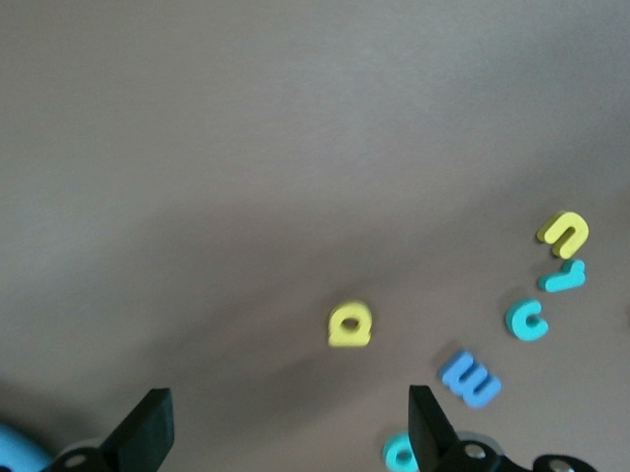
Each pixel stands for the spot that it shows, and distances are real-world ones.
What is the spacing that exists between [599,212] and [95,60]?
29.8 centimetres

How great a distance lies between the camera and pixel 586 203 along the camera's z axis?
239 millimetres

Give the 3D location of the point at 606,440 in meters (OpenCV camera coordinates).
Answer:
(0.202, 0.142, 0.271)

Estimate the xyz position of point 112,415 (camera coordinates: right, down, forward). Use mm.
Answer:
(-123, 109, 239)

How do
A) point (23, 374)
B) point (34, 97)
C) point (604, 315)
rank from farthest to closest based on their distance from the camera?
point (604, 315) → point (23, 374) → point (34, 97)

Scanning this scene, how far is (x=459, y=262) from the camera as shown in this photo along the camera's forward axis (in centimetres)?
23.9

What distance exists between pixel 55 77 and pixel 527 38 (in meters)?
0.25

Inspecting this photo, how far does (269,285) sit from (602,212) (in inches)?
8.15

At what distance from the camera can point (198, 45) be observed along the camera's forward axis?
0.21 metres

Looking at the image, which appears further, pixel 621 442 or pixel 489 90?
pixel 621 442

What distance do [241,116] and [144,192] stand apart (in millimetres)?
67

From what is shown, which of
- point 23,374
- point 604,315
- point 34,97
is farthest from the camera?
point 604,315

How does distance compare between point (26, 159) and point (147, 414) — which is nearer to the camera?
point (147, 414)

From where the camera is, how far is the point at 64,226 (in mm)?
218

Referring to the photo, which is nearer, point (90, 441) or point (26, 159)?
point (26, 159)

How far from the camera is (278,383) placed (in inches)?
9.61

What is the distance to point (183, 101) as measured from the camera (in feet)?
0.69

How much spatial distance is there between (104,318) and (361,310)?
14.9 cm

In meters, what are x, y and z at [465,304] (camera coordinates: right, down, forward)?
(0.093, 0.042, 0.245)

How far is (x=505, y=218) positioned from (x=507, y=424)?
140 millimetres

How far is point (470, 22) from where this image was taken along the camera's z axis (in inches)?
8.48

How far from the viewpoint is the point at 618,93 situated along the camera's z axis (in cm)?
22.9

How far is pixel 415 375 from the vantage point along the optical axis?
25.1cm
